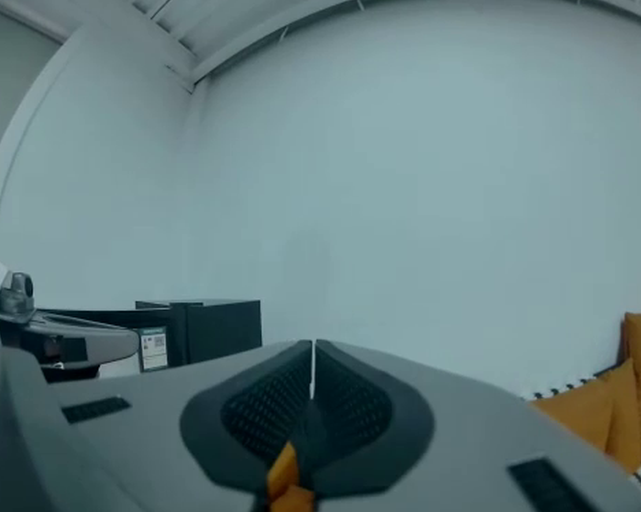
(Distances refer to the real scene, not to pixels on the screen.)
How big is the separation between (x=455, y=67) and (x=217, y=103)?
145.8 cm

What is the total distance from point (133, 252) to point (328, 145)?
1.134 m

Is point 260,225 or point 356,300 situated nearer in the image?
point 356,300

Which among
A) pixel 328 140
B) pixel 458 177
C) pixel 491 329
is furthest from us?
pixel 328 140

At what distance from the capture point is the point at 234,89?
1084mm

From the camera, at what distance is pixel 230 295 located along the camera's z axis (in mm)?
904

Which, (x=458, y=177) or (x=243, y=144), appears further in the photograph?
(x=243, y=144)

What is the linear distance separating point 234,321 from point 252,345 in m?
0.149

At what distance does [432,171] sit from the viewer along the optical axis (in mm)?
636

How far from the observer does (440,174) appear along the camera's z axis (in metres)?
0.625

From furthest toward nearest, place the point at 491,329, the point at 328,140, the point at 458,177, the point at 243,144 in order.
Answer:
the point at 243,144
the point at 328,140
the point at 458,177
the point at 491,329

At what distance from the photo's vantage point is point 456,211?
0.600 metres

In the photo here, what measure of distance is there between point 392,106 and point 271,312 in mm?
980

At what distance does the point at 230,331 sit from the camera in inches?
26.18

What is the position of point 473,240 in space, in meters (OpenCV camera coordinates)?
(0.484, -0.043, 0.576)

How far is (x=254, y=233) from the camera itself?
0.882 metres

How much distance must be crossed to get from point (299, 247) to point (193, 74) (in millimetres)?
1711

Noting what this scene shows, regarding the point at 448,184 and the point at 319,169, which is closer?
the point at 448,184

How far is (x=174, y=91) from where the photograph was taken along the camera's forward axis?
3.470 ft

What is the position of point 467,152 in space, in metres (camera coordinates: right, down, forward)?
(0.521, -0.352, 0.590)

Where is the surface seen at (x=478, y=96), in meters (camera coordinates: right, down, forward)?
(0.639, -0.615, 0.571)

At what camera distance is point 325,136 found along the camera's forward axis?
79.8cm

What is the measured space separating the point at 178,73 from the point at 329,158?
154.9 cm
